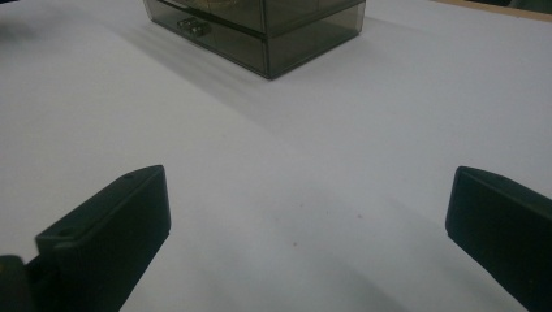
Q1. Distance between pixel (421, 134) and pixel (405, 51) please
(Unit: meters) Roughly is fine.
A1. 0.13

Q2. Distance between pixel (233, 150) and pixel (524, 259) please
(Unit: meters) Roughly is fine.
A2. 0.15

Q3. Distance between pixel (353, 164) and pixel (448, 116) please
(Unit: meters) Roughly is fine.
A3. 0.09

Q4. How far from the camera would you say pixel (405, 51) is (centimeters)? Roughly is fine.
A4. 27

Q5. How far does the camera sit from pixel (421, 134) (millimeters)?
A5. 185

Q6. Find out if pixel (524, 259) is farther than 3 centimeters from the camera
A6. Yep.

